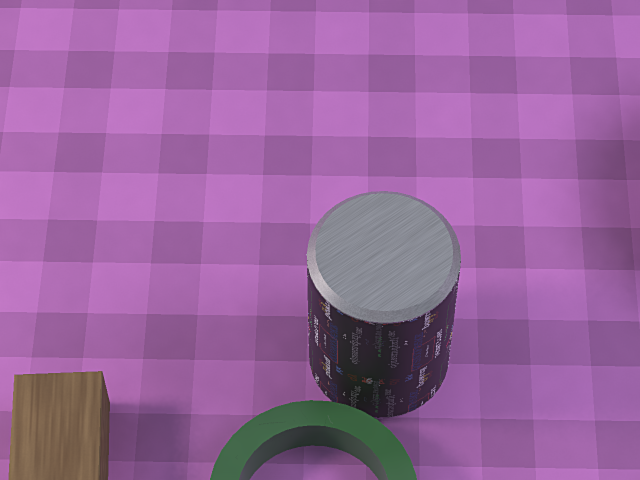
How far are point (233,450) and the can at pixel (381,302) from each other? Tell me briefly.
I'd say 11.8 centimeters.

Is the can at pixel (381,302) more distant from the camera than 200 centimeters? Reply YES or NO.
NO

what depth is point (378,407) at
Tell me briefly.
The depth is 89.9 centimeters.

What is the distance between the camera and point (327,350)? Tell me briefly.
Approximately 87.2 centimeters.

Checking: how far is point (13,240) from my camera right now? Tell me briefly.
97.3 centimeters from the camera.

